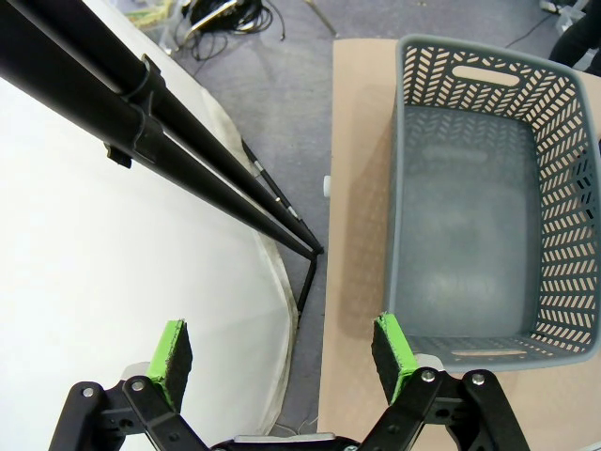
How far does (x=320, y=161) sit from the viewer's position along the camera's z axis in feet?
4.344

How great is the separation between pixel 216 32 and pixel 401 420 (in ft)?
6.023

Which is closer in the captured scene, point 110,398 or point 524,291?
point 110,398

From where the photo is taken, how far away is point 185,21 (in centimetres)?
151.9

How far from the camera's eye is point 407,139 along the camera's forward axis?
39.2 cm

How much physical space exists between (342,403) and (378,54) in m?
0.453

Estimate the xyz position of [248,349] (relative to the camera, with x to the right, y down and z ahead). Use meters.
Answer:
(-0.118, 0.304, 0.837)

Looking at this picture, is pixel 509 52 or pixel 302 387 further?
pixel 302 387

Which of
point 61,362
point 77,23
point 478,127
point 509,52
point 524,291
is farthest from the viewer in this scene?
point 478,127

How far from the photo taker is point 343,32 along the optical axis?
1.391 meters

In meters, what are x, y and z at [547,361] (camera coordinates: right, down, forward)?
(0.218, 0.111, 0.219)

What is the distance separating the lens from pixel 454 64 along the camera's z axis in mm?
305

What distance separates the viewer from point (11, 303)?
0.840 ft

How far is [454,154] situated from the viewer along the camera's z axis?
38.1cm

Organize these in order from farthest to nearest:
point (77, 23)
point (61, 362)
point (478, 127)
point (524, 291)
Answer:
point (478, 127) > point (524, 291) > point (61, 362) > point (77, 23)

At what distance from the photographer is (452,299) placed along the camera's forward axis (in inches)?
14.09

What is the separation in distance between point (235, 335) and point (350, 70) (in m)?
0.596

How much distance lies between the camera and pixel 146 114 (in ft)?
0.620

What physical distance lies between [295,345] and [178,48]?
1507 mm

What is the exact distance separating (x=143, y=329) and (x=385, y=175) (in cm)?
39.6

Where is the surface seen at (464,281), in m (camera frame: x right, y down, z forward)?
(0.197, 0.057, 0.359)

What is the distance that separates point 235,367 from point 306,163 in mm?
848

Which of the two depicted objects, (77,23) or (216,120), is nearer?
(77,23)
